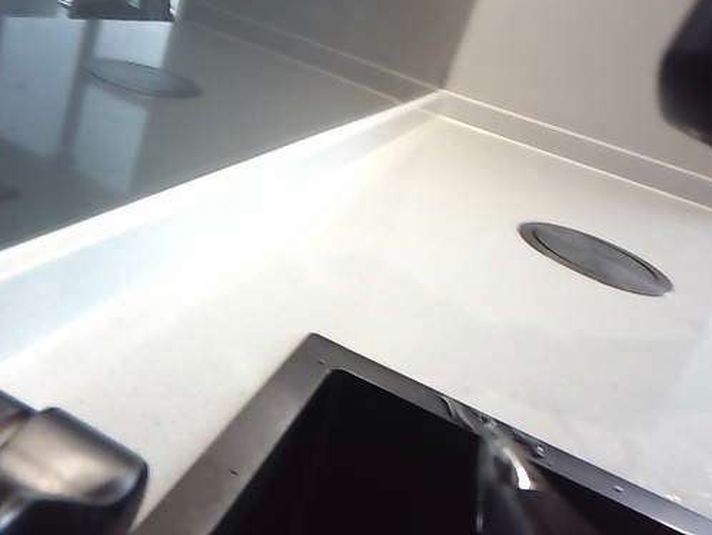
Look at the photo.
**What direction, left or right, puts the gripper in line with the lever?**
left

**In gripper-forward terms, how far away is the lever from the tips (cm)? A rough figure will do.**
3 cm

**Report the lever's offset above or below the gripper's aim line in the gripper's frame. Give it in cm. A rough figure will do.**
down: 5 cm

